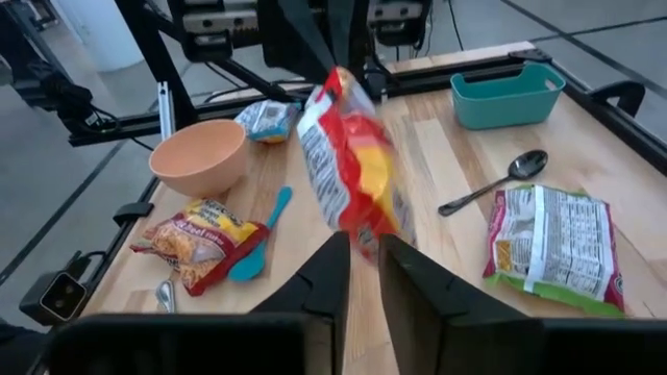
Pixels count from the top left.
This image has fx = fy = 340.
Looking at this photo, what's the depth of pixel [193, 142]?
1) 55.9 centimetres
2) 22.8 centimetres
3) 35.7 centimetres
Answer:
1)
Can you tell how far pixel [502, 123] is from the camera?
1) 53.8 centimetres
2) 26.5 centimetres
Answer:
1)
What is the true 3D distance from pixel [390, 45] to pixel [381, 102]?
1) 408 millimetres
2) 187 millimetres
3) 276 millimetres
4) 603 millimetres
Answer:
1)
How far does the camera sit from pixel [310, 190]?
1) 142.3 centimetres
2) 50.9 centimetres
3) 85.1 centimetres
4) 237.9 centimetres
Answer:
2)
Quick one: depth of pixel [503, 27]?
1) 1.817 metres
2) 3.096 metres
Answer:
2)
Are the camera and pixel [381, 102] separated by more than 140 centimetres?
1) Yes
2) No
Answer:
2)
